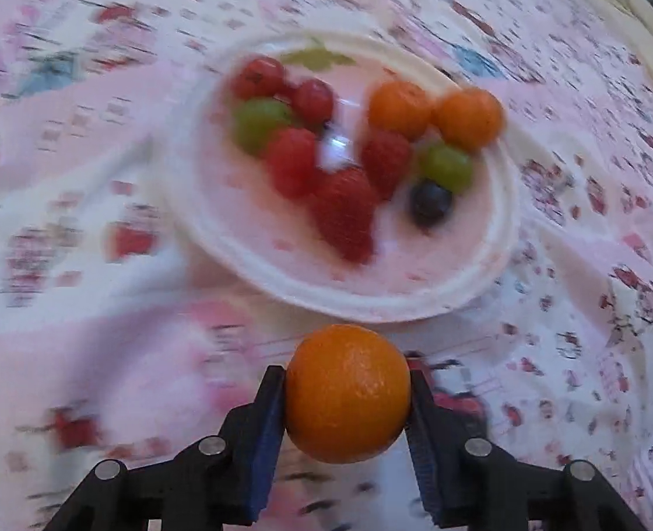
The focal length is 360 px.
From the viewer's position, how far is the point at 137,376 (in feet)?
0.408

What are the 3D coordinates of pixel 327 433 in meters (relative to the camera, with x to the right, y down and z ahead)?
(0.000, 0.047, 0.093)

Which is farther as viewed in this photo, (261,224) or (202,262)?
(261,224)

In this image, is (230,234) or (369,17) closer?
(230,234)

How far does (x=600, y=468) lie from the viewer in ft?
0.441

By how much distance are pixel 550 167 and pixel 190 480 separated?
10.89 inches

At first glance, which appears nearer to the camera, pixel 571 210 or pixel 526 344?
pixel 526 344

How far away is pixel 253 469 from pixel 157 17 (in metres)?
0.274

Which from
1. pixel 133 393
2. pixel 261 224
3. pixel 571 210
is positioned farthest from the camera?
pixel 571 210

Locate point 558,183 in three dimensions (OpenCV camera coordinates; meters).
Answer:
(0.170, -0.064, 0.221)

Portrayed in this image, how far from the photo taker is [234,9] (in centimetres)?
21.0

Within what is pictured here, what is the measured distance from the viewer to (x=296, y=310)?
0.152 m

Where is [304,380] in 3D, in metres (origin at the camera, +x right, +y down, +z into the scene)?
(-0.007, 0.034, 0.101)

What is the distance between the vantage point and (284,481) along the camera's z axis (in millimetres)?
124

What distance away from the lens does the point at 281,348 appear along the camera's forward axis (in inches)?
5.74

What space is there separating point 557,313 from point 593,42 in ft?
1.881

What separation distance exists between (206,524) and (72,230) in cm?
14.5

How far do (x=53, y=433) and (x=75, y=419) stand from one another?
0.038ft

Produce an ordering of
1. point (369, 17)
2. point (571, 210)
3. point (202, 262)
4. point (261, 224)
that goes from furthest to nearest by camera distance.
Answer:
point (369, 17)
point (571, 210)
point (261, 224)
point (202, 262)

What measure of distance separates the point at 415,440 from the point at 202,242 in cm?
10.1

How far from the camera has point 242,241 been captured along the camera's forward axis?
0.154 meters

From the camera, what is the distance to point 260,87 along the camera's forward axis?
6.74 inches

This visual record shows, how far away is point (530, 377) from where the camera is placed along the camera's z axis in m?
0.164
